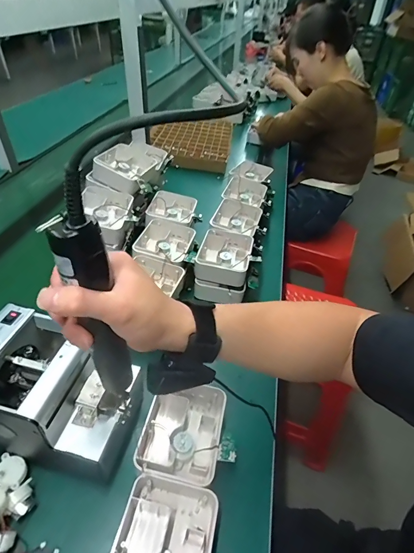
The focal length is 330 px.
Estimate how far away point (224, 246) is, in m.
0.646
